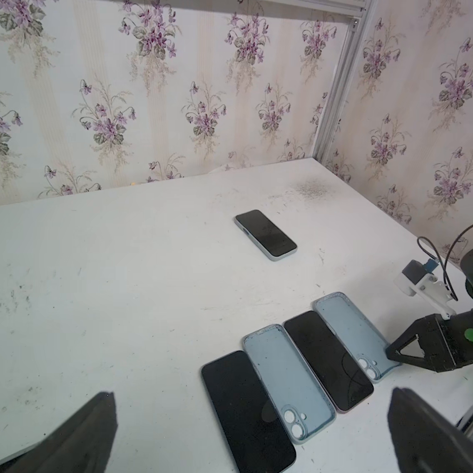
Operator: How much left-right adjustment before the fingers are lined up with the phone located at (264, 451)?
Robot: 1.4 centimetres to the right, approximately.
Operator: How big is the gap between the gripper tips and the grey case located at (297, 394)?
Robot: 33.6 centimetres from the fingertips.
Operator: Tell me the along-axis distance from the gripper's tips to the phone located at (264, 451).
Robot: Around 13.5 centimetres to go.
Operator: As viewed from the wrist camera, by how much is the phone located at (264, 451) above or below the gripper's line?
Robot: Go 26.8 centimetres down.
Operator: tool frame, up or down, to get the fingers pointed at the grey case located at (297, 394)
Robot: The gripper should go down.
